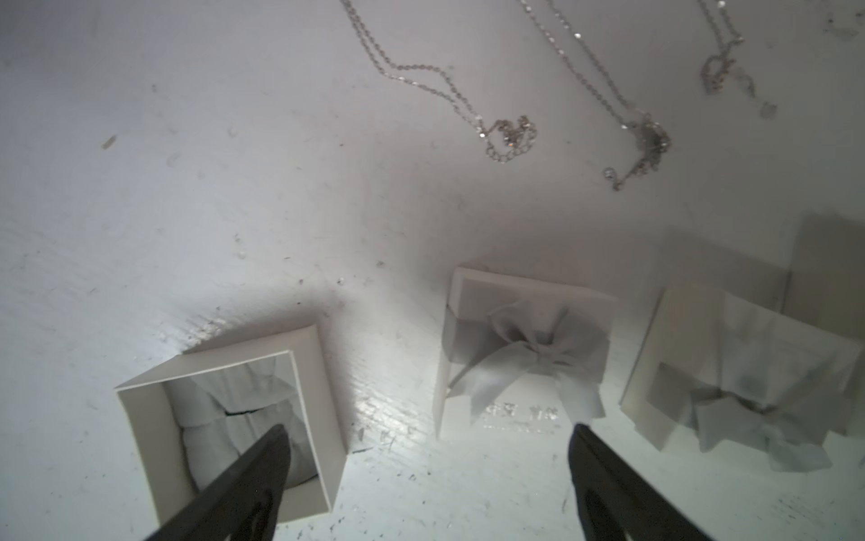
Work out how far left or right the bow-topped lid located at (524, 346) is from the claw. Give it in centimeters. Tell me briefly. 4.0 cm to the right, roughly.
how far forward must the claw go to be level with the bow-topped lid located at (524, 346)
Give it in centimeters. Tell me briefly. That'd be 4.1 cm.
